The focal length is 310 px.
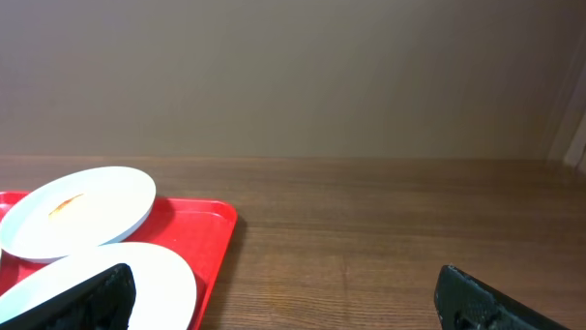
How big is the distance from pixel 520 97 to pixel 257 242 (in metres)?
0.517

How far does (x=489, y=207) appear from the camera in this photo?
46.8 cm

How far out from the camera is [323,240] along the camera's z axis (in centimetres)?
39.7

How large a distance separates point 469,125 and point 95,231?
62.5cm

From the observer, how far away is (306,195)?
49.1 cm

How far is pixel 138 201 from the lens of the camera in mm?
432

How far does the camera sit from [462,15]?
19.57 inches

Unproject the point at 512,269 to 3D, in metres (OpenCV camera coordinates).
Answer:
(0.245, 0.117, 0.354)

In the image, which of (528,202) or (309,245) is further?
(528,202)

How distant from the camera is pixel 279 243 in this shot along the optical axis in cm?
39.0

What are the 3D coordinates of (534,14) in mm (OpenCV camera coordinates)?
(376, -236, 494)

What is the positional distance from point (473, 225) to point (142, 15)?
597 mm

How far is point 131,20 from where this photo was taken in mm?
512

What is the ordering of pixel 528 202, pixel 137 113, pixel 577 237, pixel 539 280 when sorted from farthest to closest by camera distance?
pixel 137 113
pixel 528 202
pixel 577 237
pixel 539 280

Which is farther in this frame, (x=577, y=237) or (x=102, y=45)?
(x=102, y=45)

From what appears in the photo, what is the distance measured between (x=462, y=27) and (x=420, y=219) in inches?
12.52

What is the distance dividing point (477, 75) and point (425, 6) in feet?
0.493

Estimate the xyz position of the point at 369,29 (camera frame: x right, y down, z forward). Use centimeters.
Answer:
(12.5, -22.0, 51.0)

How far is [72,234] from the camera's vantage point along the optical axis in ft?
1.261

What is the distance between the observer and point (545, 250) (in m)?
0.384

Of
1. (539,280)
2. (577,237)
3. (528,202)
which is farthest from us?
(528,202)

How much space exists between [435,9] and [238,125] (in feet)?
1.251
